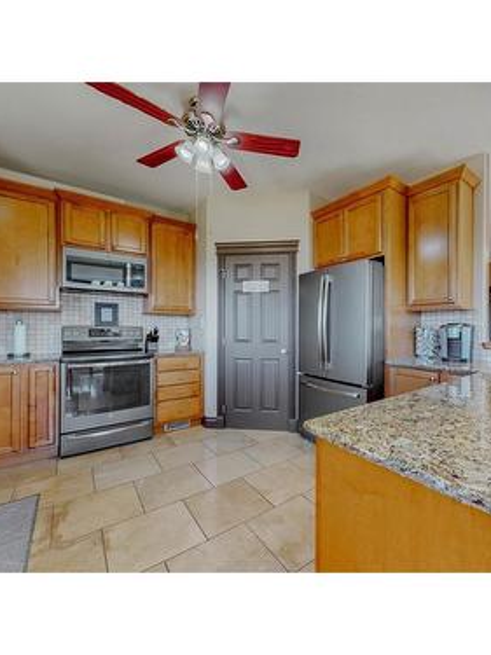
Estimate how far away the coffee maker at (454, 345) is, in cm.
252.0
